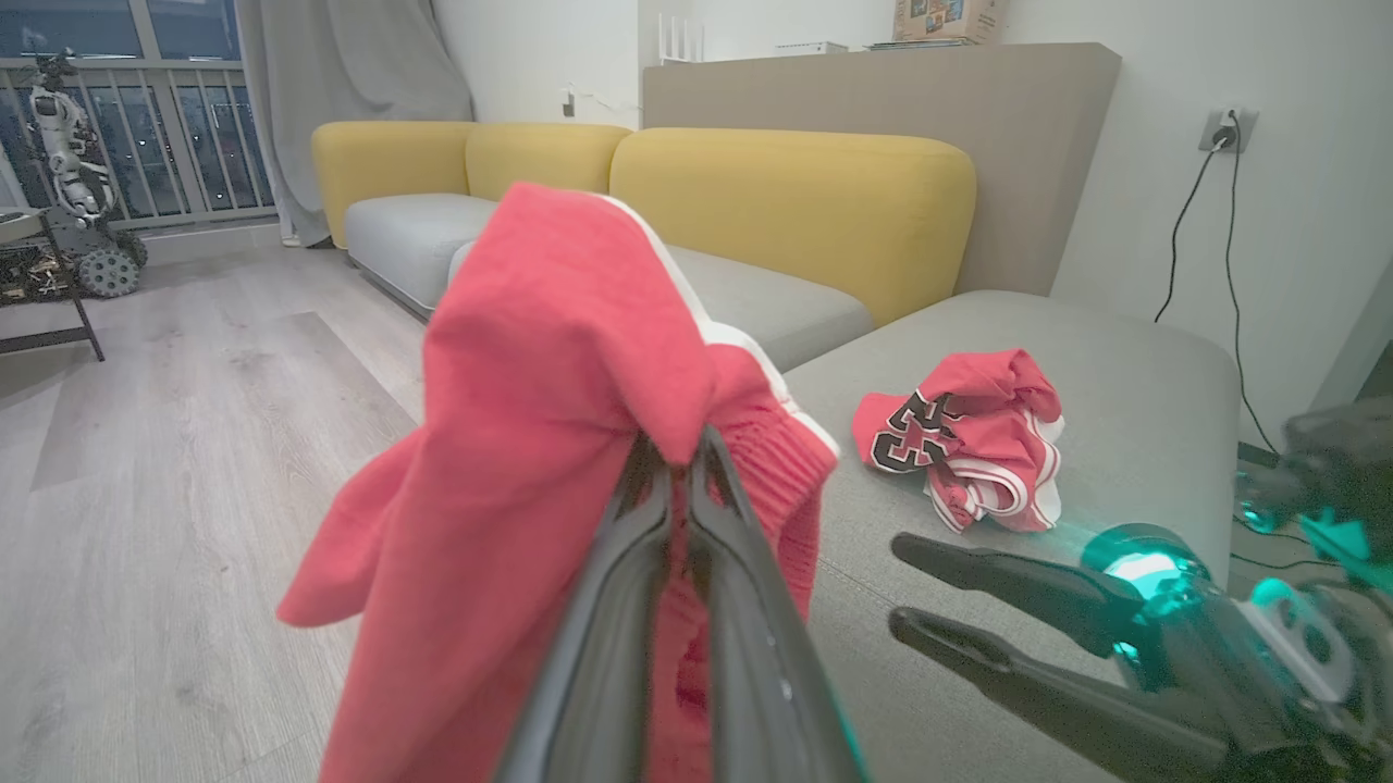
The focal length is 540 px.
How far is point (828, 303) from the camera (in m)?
1.155
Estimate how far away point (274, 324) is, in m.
1.872
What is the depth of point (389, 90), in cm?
288.8
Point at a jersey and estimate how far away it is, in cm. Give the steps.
Location: (962, 434)
Endpoints: (956, 531), (959, 354)
Span in pixels = sqrt((959 - 956)^2 + (531 - 354)^2) = 177 px
True span: about 15.7 cm
Depth = focal length * true span / span in pixels = 540 * 15.7 / 177 = 47.9 cm
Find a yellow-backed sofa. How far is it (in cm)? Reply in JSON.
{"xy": [785, 196], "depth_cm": 138.8}
